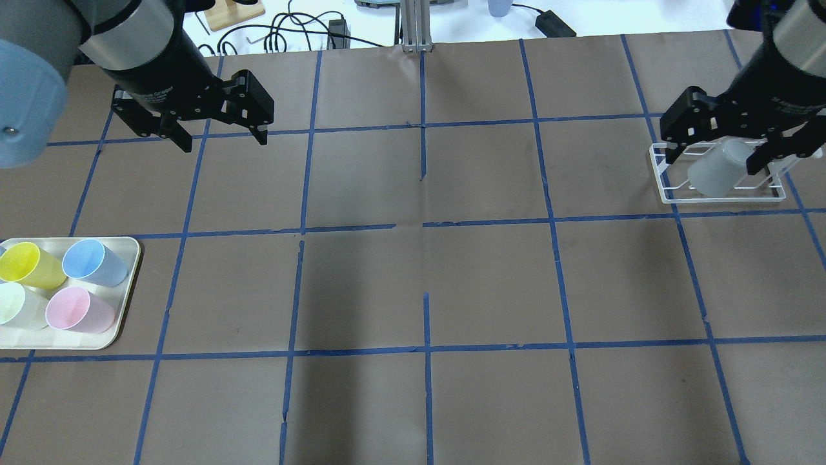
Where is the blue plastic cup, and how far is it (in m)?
(88, 259), 0.849 m
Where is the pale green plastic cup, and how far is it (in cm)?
(21, 307), 77.9 cm
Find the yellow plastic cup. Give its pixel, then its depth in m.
(22, 262), 0.845 m
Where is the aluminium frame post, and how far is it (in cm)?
(415, 14), 97.1 cm
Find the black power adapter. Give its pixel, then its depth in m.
(550, 25), 1.155 m
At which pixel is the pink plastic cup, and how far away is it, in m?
(70, 308), 0.811 m
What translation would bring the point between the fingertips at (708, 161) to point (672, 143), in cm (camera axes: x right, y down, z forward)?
-5.7, -1.6, -2.7
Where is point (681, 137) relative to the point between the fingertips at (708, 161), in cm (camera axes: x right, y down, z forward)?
-5.6, -1.9, -4.1
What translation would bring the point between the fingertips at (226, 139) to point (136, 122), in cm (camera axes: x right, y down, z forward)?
-6.6, -0.5, -6.7
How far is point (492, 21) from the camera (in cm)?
121.0
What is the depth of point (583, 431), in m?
0.72
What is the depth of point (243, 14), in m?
1.26
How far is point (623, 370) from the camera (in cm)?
75.2
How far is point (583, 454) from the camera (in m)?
0.71
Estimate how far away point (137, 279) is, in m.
0.87
